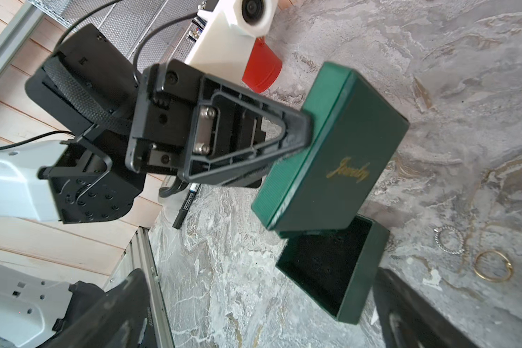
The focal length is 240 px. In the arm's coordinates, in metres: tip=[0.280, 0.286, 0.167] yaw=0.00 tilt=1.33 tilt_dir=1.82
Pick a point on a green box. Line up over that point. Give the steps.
Green box: pixel (330, 262)
Spot straight below the gripper: (408, 334)
Offset right in the picture: about -0.046 m
Offset up in the picture: about 0.054 m
Picture right, in the arm's axes = (cos(yaw), sin(yaw)) = (cos(0.00), sin(0.00)) = (1.000, 0.000)
Picture up, in the arm's axes = (-sin(yaw), cos(yaw)) = (0.000, 1.000)
Move = offset right * picture right + offset up * picture up = -0.046 * (1.000, 0.000) + 0.054 * (0.000, 1.000) = (-0.046, 0.054) m
New position = tip + move = (0.280, 0.286) + (-0.046, 0.054) = (0.234, 0.340) m
Length of the move = sqrt((-0.046)^2 + 0.054^2) = 0.071 m
Lined up before moving (within 0.02 m)? 0.071 >= 0.02, so no
